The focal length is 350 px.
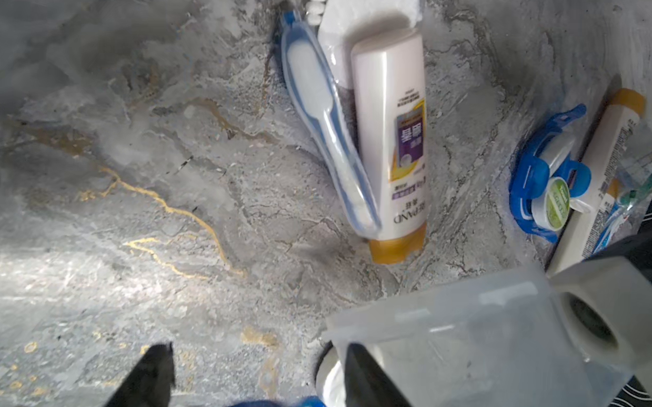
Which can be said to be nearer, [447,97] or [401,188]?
[401,188]

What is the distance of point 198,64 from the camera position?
5.04 inches

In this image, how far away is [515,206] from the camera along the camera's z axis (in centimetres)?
34.0

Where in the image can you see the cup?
(472, 388)

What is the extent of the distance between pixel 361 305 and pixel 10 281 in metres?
0.195

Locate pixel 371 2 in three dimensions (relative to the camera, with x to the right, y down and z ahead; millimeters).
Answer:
(21, -90, 167)

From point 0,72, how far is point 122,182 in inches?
1.97

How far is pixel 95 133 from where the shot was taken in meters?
0.111

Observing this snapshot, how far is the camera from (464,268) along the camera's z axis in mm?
329

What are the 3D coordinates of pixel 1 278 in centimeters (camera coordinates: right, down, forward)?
(-11.1, 2.5, 10.5)

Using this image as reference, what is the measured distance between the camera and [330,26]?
16.0 centimetres

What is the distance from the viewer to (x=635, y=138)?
46.8cm

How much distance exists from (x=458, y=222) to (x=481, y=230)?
0.039m

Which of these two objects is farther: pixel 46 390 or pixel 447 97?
pixel 447 97

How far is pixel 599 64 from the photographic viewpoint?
0.385 m

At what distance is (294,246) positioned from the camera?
193 millimetres

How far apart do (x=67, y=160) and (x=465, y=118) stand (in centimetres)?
24.3

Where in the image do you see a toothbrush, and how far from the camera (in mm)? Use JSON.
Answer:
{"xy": [324, 124], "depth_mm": 166}

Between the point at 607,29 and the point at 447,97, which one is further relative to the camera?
the point at 607,29
